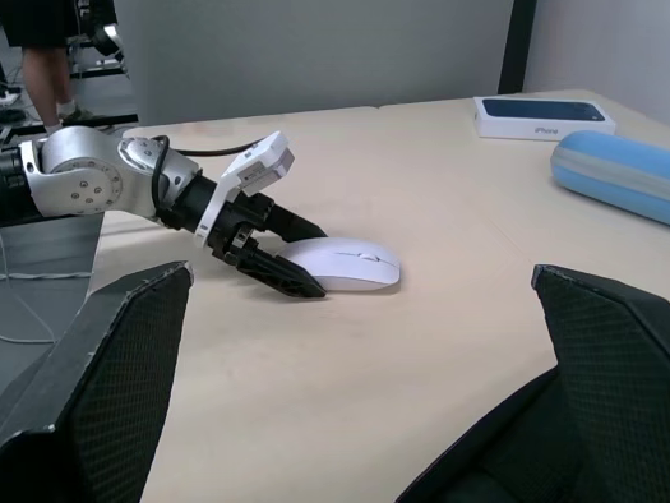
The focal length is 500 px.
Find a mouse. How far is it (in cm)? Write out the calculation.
Pixel: (342, 263)
Edges: (295, 264), (400, 264)
Size in pixels = 400 - 295 = 105 px
Real size ~ 8.9 cm
Depth = focal length * real size / size in pixels = 500 * 8.9 / 105 = 42.4 cm
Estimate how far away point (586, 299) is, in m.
0.085
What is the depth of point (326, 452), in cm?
28.3
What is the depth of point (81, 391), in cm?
6.0
